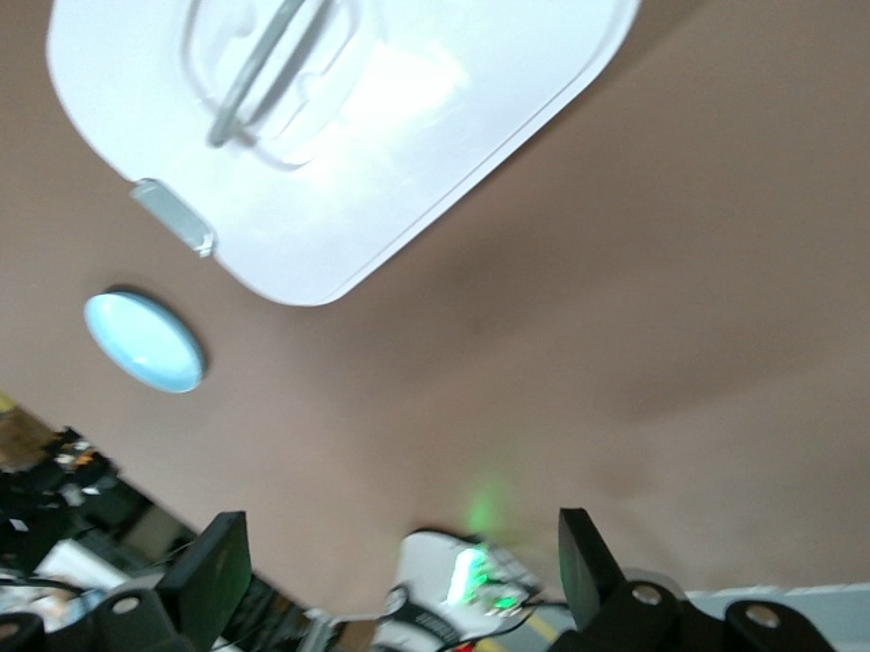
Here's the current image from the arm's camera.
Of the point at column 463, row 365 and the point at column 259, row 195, the point at column 259, row 195 is higher.
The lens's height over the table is 41 cm.
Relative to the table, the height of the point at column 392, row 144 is 15 cm.
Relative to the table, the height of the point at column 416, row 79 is 15 cm.
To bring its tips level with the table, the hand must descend 33 cm.
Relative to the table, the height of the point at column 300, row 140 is 15 cm.
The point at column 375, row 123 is 15 cm above the table.
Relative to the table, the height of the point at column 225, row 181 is 15 cm.
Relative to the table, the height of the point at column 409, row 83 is 15 cm.
